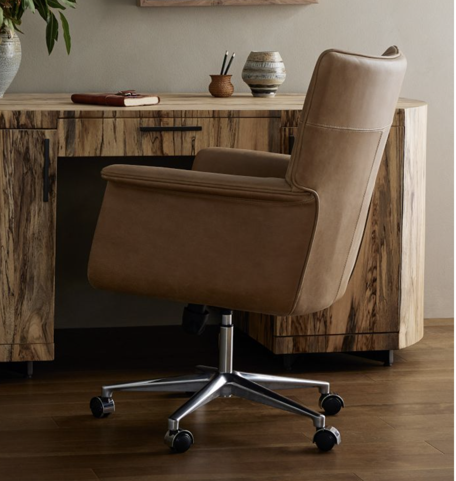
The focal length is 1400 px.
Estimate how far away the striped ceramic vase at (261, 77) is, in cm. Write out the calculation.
Edges: (263, 51), (263, 97)
True size parallel to the image plane ~ 16.2 cm
Apparent size = 97 - 51 = 46 px
Depth = focal length * true size / apparent size = 1400 * 16.2 / 46 = 493.0 cm
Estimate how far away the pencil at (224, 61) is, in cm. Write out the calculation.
Edges: (227, 50), (221, 74)
True size parallel to the image plane ~ 9.0 cm
Apparent size = sqrt((227 - 221)**2 + (74 - 50)**2) = 25 px
Depth = focal length * true size / apparent size = 1400 * 9.0 / 25 = 504.0 cm
